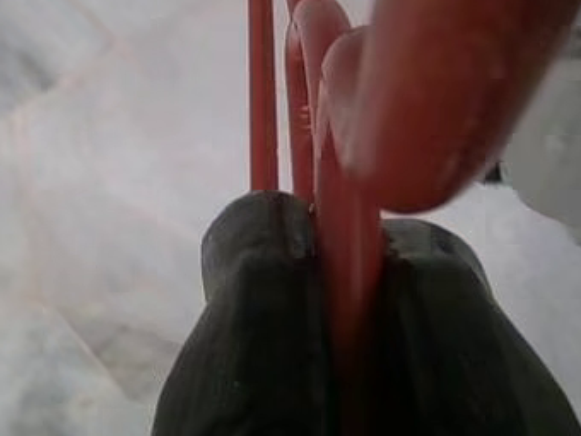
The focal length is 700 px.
camera range to the spot at pixel (187, 38) - 27 inches
d(the spot at pixel (187, 38), the spot at pixel (96, 303)) - 13 inches
viewer distance to the spot at pixel (57, 81) - 28 inches
